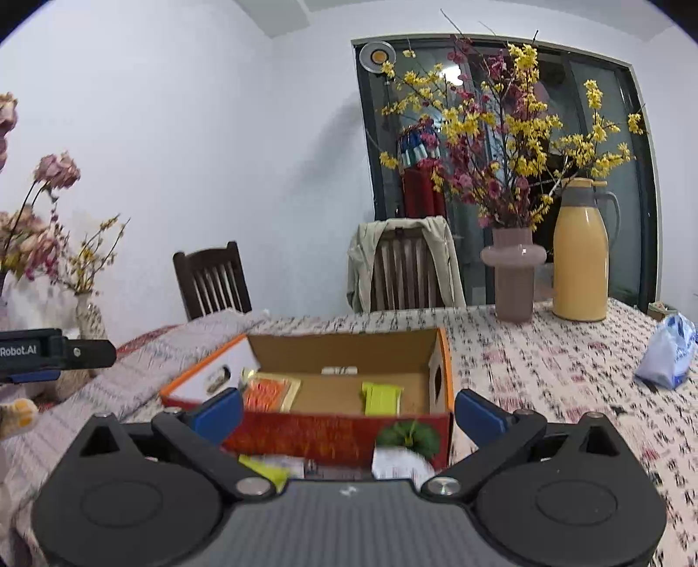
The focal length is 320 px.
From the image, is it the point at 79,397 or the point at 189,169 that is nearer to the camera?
the point at 79,397

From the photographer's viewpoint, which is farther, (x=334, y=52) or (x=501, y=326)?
(x=334, y=52)

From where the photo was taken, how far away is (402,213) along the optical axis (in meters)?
1.653

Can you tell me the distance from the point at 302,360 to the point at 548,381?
15.12 inches

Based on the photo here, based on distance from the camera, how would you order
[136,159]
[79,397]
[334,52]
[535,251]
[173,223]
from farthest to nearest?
[334,52] → [173,223] → [136,159] → [535,251] → [79,397]

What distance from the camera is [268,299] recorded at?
1.726m

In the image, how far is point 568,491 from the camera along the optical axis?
0.045 metres

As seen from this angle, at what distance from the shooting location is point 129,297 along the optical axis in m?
0.813

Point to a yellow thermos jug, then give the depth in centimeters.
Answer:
[580, 257], 55.2 centimeters

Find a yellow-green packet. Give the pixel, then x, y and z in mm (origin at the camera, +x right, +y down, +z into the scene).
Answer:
(381,397), at (38, 100, 382)

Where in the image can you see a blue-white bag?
(667, 353)

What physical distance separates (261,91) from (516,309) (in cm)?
193.7

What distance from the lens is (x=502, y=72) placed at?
487 mm

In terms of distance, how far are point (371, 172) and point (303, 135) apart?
0.518m

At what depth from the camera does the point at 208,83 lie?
44.29 inches

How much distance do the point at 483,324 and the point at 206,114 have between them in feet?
4.569

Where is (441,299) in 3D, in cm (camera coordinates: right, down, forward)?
(42.7, -7.1, 148.6)

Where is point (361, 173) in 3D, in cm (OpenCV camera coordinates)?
(7.5, -92.2, 198.8)

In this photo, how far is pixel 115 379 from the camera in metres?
0.511

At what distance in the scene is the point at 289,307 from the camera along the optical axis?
1992 mm
